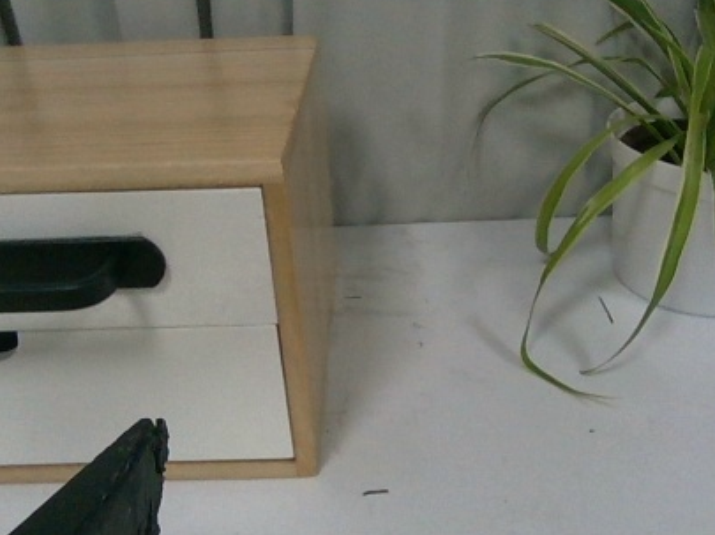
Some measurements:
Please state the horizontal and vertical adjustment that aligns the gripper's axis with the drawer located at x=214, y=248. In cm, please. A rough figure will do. left by 8 cm and down by 10 cm
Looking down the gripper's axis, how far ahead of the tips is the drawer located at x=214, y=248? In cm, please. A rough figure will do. 23 cm
